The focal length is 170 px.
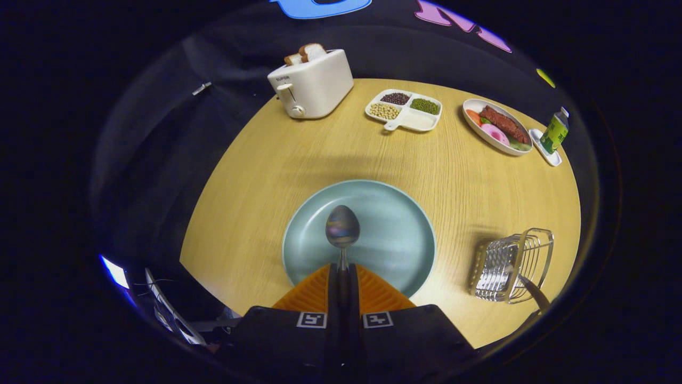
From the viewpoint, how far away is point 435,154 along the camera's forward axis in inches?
10.93

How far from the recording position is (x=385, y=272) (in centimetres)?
20.8

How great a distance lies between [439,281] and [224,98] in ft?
3.290

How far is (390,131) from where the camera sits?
321mm

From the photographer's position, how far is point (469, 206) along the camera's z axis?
0.730ft

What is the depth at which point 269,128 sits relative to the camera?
16.24 inches

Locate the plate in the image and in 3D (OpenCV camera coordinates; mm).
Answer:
(405, 214), at (83, 24, 232)

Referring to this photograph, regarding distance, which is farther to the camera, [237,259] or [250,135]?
[250,135]

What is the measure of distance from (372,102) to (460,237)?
0.376 metres

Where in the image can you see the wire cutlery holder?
(512,264)

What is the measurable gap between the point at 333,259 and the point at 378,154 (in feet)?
0.698

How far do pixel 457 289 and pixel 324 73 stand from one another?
1.631ft

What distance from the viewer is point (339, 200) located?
0.259m

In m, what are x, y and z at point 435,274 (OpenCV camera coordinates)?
(0.121, 0.118, 0.193)

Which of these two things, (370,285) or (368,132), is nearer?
(370,285)

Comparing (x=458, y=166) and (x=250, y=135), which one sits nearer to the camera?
(x=458, y=166)

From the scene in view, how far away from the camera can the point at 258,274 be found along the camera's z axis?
24.3 centimetres

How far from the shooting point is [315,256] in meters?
0.233

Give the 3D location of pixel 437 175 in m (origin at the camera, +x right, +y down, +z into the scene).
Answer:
(0.151, -0.045, 0.259)
